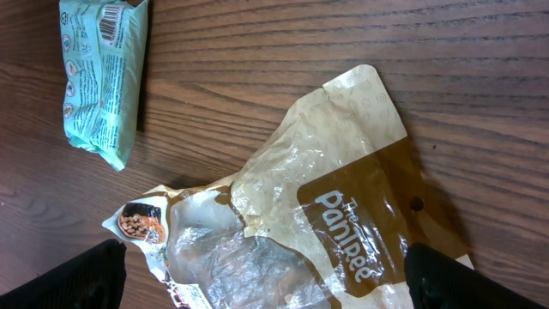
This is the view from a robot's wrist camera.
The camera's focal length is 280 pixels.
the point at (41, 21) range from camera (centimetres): 25
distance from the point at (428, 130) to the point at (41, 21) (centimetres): 33
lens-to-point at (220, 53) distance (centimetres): 18
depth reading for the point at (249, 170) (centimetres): 16
